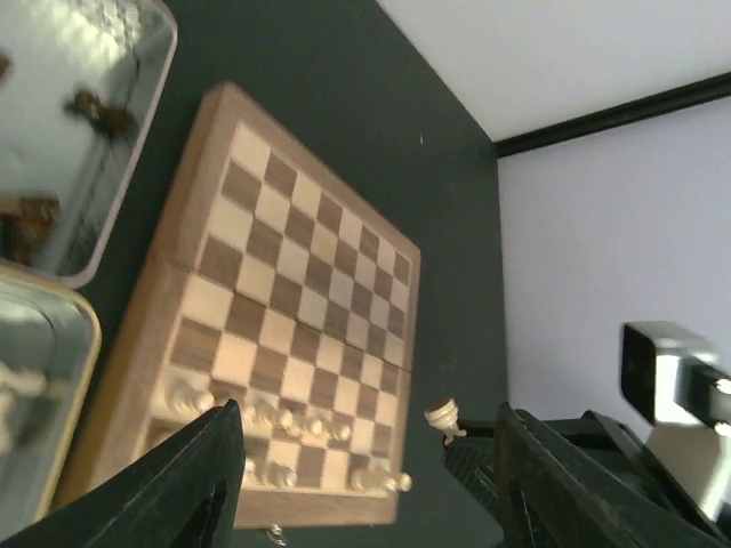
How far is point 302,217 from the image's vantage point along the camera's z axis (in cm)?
36.5

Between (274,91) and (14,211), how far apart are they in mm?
241

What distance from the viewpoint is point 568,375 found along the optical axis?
77.8cm

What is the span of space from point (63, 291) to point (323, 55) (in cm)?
36.7

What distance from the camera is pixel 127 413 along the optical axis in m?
0.235

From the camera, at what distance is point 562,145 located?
0.879 m

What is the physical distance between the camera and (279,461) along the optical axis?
12.43 inches

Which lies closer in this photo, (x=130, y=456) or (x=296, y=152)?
(x=130, y=456)

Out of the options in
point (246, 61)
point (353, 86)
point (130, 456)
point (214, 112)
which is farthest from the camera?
point (353, 86)

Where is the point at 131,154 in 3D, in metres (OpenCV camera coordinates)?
(-0.123, -0.064, 0.232)

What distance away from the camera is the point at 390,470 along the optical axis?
42.1 centimetres

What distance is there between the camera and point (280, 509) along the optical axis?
0.311 metres

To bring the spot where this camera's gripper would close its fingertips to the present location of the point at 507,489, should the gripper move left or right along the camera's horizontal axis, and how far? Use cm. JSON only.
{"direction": "right", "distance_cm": 2.6}

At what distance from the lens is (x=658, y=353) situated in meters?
0.194

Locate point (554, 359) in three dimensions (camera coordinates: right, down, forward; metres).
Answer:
(0.334, 0.147, 0.796)

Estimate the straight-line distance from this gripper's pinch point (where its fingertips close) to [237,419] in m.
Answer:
0.028

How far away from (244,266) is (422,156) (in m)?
0.379

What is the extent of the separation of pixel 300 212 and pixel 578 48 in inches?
22.93

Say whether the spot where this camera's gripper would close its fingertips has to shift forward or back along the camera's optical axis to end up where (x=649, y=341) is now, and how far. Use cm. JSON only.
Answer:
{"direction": "forward", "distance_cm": 10.5}

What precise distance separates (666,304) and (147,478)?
2.744ft

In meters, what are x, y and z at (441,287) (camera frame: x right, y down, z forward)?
(0.102, 0.014, 0.616)

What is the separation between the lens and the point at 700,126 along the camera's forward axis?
74.7 centimetres

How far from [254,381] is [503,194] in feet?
2.493

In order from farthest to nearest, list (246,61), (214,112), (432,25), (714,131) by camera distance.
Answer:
1. (714,131)
2. (432,25)
3. (246,61)
4. (214,112)

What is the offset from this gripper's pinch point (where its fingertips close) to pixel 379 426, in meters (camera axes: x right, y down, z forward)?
(0.011, 0.106, 0.321)

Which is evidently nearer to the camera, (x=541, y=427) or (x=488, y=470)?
(x=541, y=427)
